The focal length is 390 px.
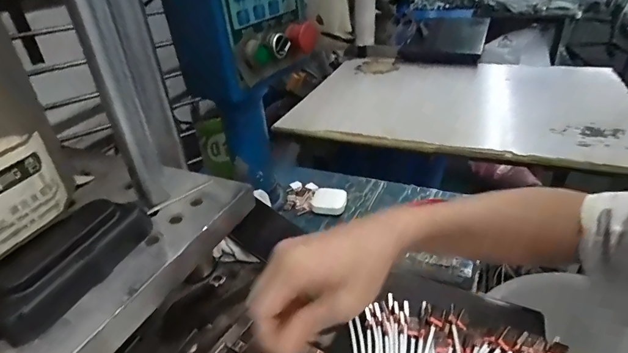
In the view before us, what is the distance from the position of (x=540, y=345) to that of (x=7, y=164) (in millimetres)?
433

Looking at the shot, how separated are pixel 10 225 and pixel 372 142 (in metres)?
0.708

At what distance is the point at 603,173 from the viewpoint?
27.87 inches

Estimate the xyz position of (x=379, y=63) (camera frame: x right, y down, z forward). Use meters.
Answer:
(0.220, -0.378, 1.316)

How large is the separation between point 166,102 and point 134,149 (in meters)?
0.104

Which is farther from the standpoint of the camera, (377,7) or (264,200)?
(377,7)

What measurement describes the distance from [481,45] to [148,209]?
177.1cm

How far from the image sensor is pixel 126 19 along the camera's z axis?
340 mm

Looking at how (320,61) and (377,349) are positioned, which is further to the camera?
(320,61)

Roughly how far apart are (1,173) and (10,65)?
0.233 ft

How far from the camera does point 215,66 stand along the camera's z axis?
454 mm

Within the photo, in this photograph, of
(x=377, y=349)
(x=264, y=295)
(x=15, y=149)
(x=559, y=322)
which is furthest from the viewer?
(x=559, y=322)

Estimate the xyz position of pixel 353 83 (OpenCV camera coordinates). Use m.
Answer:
(0.136, -0.319, 1.351)

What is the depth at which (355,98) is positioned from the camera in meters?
1.409

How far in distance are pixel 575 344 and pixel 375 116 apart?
0.904 metres

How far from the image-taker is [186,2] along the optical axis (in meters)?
0.426

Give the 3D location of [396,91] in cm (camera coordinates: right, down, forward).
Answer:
(27.1, -28.1, 129.5)

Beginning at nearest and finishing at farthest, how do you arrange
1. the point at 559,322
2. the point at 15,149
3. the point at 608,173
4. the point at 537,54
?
the point at 15,149 → the point at 608,173 → the point at 559,322 → the point at 537,54

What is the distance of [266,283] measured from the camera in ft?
0.976

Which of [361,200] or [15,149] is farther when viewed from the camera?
[361,200]

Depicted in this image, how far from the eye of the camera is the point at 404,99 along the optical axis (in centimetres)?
130.3

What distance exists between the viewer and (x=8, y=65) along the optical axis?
23.9 centimetres

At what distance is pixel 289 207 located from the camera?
0.592 meters
